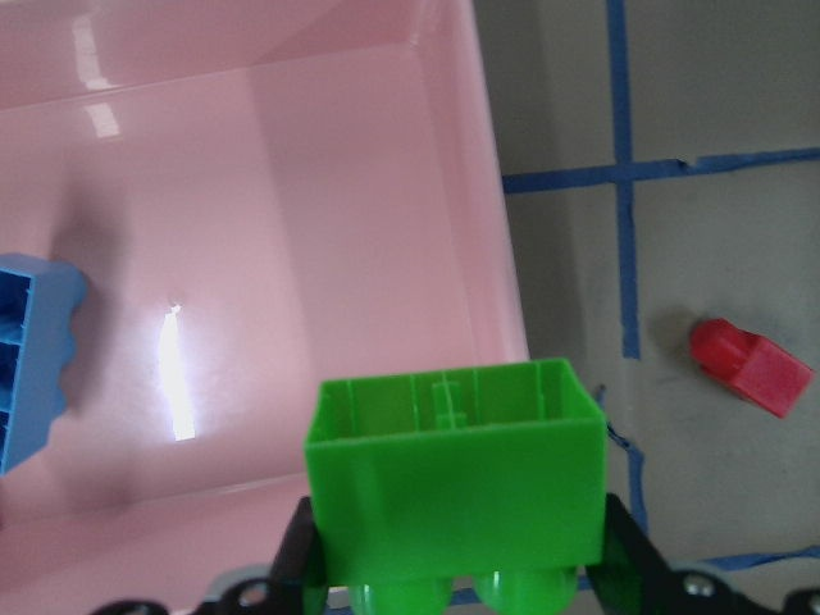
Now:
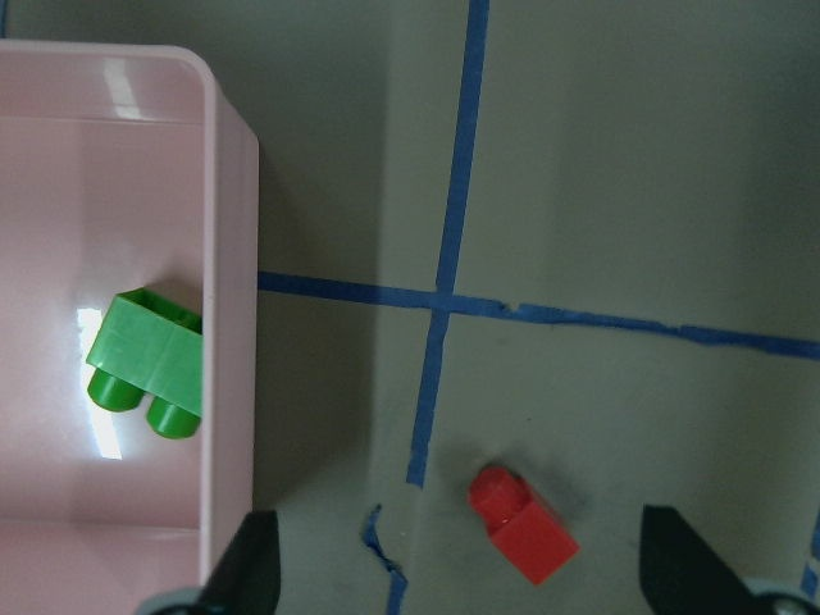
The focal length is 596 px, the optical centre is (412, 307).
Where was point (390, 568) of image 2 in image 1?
[624, 444]
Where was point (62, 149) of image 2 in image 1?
[236, 107]
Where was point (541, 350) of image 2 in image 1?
[725, 198]
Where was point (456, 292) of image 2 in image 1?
[635, 160]
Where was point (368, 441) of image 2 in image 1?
[580, 325]
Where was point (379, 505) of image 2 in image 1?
[602, 385]
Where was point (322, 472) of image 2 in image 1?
hidden
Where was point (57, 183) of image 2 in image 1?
[238, 141]
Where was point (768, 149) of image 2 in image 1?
out of view
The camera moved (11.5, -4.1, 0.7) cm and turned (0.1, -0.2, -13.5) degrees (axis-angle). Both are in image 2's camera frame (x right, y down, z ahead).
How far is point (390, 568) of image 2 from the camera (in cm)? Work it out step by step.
Same point in image 1: (624, 444)
Lens distortion: small
Without the rotation = (624, 444) rotated by (-0.1, 0.2, 13.5) degrees = (588, 491)
Parallax in x = 588 - 390 = 198 px
Pixels from centre = 588 - 412 = 176 px
Depth = (focal length · move right - pixels from centre · move ahead) / parallax = (596 · 11.5 - 176 · 0.7) / 198 = (6854 - 123.2) / 198 = 6730.8 / 198 = 34.0 cm
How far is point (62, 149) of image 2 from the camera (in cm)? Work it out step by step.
Same point in image 1: (236, 107)
Lens distortion: small
Without the rotation = (236, 107) rotated by (-0.1, 0.2, 13.5) degrees = (290, 73)
Parallax in x = 290 - 62 = 228 px
Pixels from centre = 290 - 412 = -122 px
Depth = (focal length · move right - pixels from centre · move ahead) / parallax = (596 · 11.5 - (-122) · 0.7) / 228 = (6854 - (-85.4)) / 228 = 6939.4 / 228 = 30.4 cm
